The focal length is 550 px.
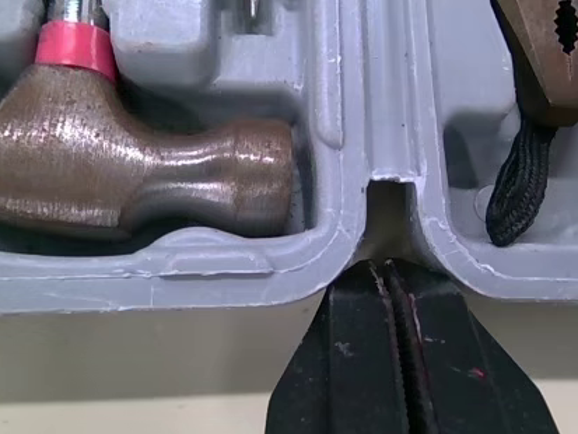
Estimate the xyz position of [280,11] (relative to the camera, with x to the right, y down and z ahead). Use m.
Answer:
(-0.001, -0.033, 0.090)

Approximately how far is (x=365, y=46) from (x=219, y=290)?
0.044 meters

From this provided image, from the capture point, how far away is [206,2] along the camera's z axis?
0.296 feet

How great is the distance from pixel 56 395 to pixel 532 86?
9.1 cm

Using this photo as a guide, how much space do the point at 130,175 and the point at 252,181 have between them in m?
0.018

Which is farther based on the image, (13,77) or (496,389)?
(13,77)

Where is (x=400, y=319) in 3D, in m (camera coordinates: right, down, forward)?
(0.016, 0.014, 0.076)

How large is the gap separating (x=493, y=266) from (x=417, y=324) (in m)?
0.015

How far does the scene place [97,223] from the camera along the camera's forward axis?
8.5cm

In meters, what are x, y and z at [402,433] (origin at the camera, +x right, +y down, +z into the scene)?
(0.012, 0.023, 0.056)

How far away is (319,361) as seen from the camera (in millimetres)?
72

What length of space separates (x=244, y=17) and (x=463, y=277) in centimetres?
5.5

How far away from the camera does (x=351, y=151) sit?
0.080 m

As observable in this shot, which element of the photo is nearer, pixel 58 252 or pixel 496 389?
pixel 496 389

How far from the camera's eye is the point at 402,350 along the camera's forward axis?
2.77 inches

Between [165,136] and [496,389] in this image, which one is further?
[165,136]

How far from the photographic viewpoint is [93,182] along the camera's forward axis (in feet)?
0.277

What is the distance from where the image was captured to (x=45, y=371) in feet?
0.276

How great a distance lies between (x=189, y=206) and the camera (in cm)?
8.5

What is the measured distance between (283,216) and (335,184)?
10 mm

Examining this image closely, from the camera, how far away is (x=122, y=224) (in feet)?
0.281
